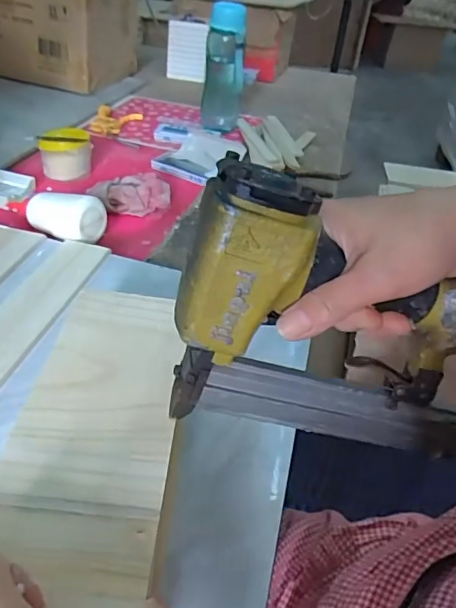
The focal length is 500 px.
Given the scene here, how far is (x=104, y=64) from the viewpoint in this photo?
1.163 m

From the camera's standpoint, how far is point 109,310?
0.418m

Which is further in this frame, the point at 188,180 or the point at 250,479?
the point at 188,180

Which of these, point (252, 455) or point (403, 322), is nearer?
point (403, 322)

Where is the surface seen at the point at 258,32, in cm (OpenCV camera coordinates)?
(8.4, -72.5, 128.0)

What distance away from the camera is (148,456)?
31.5 cm

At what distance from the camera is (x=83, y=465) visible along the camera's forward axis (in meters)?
0.305

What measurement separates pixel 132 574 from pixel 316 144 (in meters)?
0.904

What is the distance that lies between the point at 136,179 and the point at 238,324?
1.690ft

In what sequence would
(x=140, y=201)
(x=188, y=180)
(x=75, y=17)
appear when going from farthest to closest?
(x=75, y=17), (x=188, y=180), (x=140, y=201)

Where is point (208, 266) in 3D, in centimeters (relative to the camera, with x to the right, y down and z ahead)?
(-1.0, -2.0, 26.0)

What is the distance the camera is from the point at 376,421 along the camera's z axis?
1.164 feet

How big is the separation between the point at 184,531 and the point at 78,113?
915mm

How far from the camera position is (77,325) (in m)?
0.395

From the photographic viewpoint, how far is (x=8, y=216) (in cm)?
67.7

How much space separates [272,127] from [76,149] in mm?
473

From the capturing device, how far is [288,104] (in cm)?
122.0

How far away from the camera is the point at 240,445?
40.6 cm

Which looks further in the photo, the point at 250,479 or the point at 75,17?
the point at 75,17

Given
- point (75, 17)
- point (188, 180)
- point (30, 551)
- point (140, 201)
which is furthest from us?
point (75, 17)

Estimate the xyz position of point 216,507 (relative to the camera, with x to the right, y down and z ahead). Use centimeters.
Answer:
(-0.9, 14.0, 36.2)

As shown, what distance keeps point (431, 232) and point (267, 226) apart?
86 millimetres
